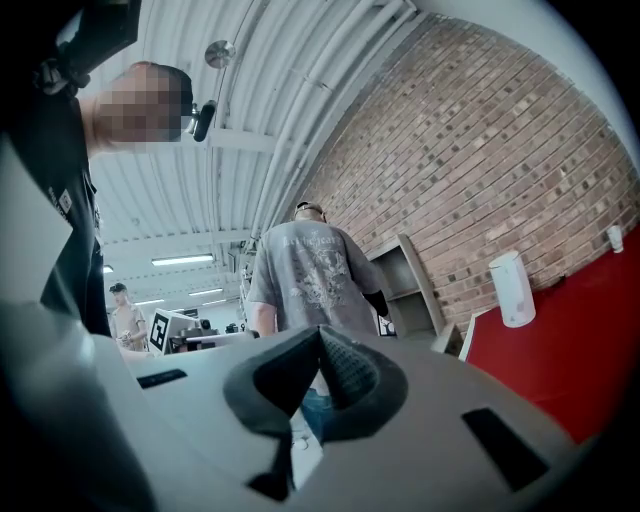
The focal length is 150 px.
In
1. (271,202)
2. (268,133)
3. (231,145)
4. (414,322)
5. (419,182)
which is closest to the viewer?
(419,182)

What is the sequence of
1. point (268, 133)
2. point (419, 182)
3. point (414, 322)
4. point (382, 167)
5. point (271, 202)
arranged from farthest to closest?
point (271, 202) > point (268, 133) > point (382, 167) > point (414, 322) > point (419, 182)

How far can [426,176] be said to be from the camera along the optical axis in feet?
2.31

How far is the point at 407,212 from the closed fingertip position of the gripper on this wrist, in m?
0.96

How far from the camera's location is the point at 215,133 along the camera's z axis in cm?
106.2

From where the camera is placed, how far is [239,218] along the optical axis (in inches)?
99.35

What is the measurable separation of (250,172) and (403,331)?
7.690 ft

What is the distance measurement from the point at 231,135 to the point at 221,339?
1.81m

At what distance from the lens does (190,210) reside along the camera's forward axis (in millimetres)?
1861

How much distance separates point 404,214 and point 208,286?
4405 millimetres

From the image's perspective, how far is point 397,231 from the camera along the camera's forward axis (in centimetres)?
91.3

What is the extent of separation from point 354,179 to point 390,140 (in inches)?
15.86

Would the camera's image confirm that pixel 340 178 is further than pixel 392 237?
Yes

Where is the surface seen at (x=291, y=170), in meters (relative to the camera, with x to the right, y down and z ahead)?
(-0.315, -0.919, 1.535)

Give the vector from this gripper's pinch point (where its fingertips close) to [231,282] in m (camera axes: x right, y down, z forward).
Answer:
(-2.337, 0.719, 3.530)

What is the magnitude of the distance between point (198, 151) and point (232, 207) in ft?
3.60

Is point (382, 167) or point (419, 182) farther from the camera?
point (382, 167)

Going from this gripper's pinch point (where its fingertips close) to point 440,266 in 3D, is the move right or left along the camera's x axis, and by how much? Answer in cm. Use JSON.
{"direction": "right", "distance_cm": 68.1}

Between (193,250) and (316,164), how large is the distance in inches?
120.72

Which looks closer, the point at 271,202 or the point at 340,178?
the point at 340,178

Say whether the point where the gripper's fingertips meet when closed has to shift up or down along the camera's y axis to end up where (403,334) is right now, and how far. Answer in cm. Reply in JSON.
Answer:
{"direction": "down", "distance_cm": 47.8}

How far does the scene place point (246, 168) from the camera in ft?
5.52

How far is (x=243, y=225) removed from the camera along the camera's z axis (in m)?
2.77

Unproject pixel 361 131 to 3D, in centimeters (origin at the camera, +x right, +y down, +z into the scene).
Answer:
(33.0, -97.2, 98.8)

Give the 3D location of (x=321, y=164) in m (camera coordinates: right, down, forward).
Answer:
(0.016, -0.927, 1.440)

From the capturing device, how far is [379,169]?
3.086ft

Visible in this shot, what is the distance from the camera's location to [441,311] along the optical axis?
0.71 metres
